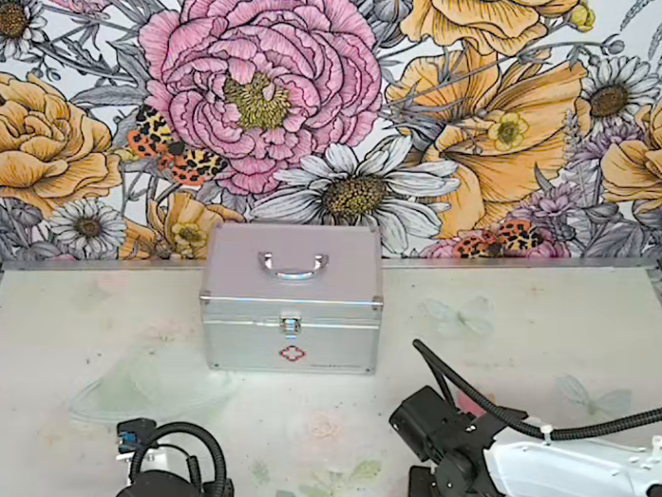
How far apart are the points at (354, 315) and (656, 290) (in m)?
0.589
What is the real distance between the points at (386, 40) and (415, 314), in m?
0.426
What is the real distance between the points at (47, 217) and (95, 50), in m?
0.332
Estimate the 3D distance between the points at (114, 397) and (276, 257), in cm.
32.2
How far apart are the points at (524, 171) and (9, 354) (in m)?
0.852
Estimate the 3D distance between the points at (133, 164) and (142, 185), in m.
0.041
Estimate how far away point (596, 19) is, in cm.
95.0
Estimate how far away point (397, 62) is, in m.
0.996
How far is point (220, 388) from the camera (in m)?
1.075
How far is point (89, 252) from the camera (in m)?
1.266
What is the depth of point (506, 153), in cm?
110.1
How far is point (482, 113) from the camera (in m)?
1.056
